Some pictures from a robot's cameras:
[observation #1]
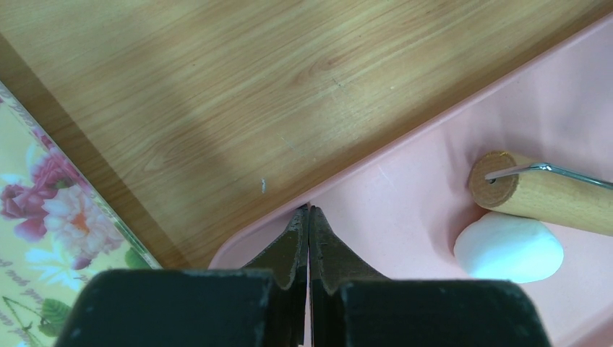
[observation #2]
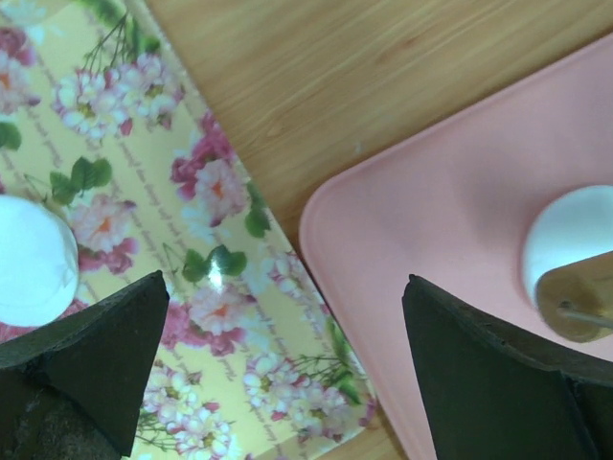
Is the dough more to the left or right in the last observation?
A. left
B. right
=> A
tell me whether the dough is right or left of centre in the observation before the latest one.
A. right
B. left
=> A
